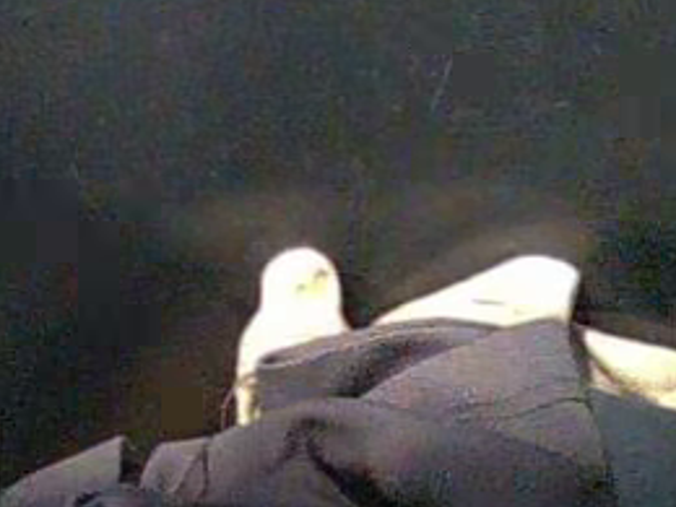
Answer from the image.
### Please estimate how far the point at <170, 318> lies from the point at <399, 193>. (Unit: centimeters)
6.5 centimetres

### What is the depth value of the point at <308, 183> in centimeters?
25.5 centimetres

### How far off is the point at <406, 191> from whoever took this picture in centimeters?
25.5 centimetres

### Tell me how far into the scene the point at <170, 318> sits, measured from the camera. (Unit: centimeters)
26.6 centimetres

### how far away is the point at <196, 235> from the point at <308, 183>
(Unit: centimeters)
3.0 centimetres

